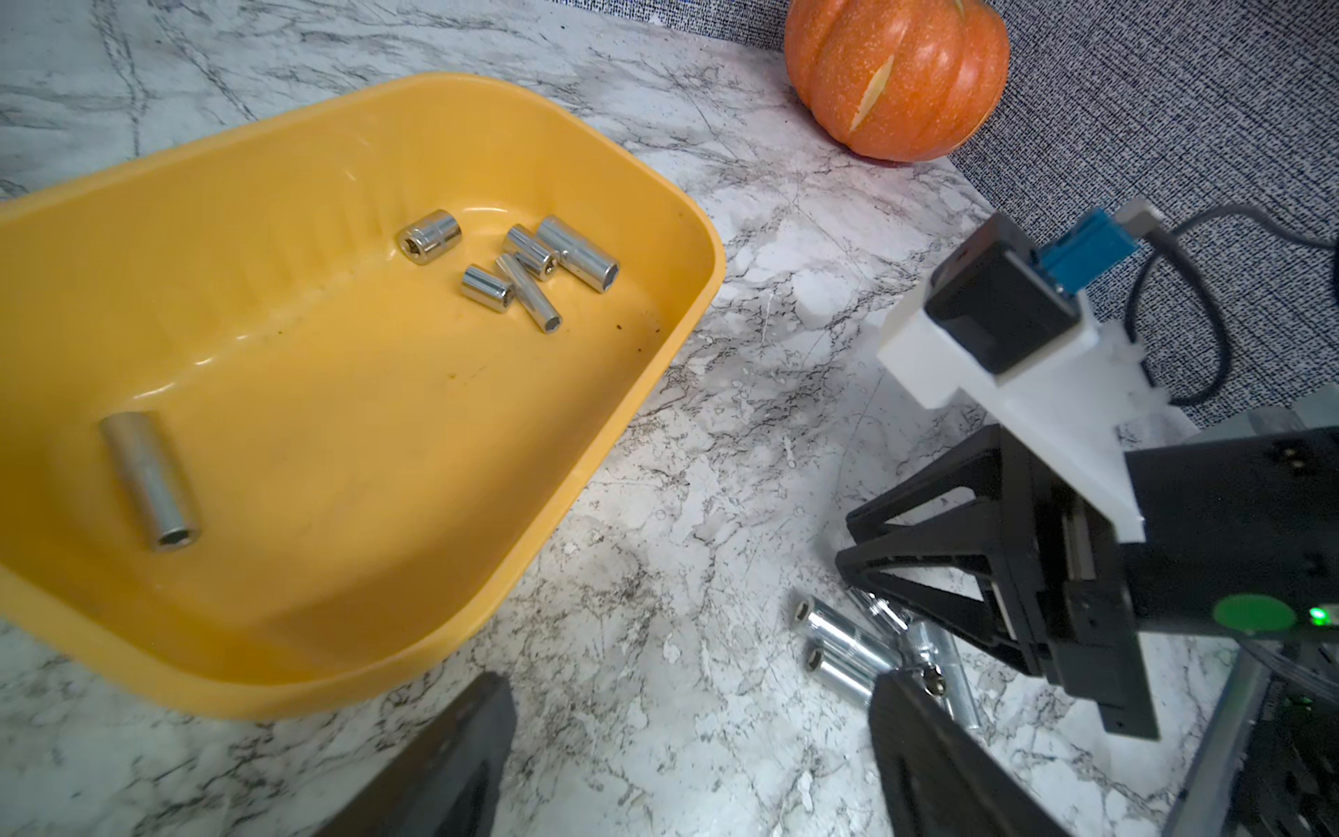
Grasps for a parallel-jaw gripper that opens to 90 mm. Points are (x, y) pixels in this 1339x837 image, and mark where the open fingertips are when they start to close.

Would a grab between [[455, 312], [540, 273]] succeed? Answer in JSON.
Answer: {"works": false, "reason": "blocked"}

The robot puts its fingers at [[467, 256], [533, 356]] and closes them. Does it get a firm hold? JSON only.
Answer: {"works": true}

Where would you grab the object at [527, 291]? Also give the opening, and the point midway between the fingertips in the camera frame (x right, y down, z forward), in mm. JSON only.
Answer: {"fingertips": [[482, 247], [575, 345]], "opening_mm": 70, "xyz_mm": [-78, -60, 234]}

